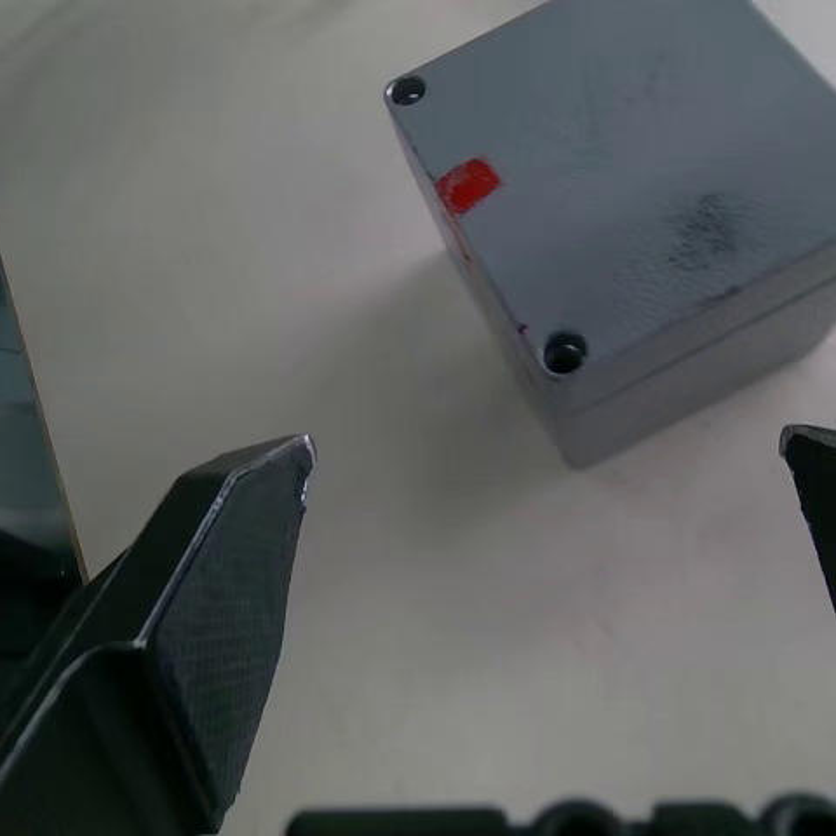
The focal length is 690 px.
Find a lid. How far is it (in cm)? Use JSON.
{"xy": [641, 159], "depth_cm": 11.6}
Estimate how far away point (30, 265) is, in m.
0.217
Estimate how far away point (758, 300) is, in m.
0.112
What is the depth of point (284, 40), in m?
0.225
